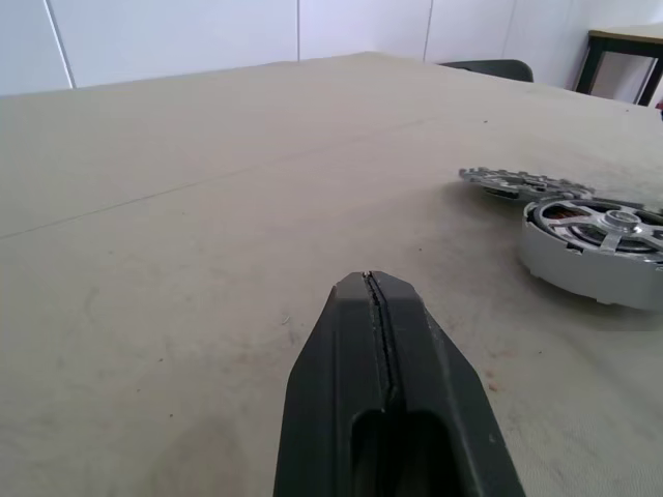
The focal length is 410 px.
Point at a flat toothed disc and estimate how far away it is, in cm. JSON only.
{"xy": [523, 185], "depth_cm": 27.3}
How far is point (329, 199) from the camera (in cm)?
29.4
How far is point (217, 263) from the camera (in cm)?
22.6
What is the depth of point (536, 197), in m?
0.261
